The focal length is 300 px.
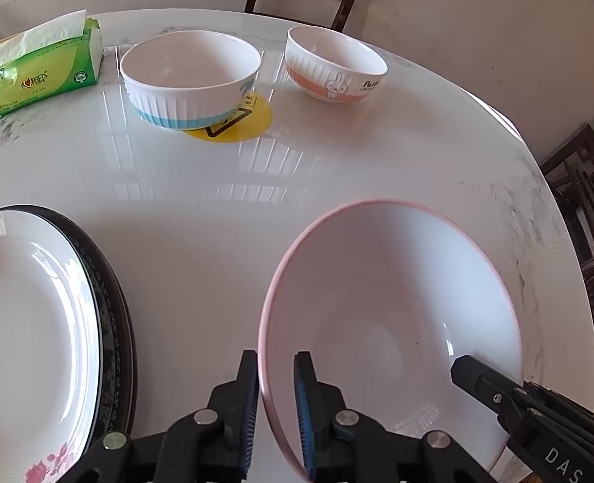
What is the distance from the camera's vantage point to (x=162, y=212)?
0.195 metres

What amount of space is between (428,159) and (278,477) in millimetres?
352

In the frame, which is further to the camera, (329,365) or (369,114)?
(369,114)

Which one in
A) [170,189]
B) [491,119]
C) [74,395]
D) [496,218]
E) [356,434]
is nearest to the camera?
[356,434]

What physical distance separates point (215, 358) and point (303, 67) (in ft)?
0.892

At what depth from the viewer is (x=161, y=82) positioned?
0.759ft

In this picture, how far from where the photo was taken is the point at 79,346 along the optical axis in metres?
0.114

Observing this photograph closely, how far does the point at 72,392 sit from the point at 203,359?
0.265ft

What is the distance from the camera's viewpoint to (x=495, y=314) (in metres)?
0.148

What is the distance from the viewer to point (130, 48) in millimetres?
289

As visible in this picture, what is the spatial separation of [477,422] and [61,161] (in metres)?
0.357

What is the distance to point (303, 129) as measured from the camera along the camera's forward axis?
0.918 feet

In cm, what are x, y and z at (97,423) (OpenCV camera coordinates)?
(-8.9, 7.8, 9.2)

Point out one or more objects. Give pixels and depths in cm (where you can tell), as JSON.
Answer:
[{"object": "orange rabbit bowl", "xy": [334, 64], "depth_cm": 24.8}, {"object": "rose-patterned white plate", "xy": [3, 347]}, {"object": "blue-banded bowl", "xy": [190, 79], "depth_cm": 24.9}, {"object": "large pink-rimmed bowl", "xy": [392, 312], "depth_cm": 17.7}, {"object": "white marble table", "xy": [193, 196], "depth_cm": 20.9}, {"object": "green tissue pack", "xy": [46, 69]}]

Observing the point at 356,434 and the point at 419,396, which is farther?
the point at 419,396

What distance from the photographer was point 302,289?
0.472 feet

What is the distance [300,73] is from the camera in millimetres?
274

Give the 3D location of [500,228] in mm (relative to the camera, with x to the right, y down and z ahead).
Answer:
(264, -26, 323)
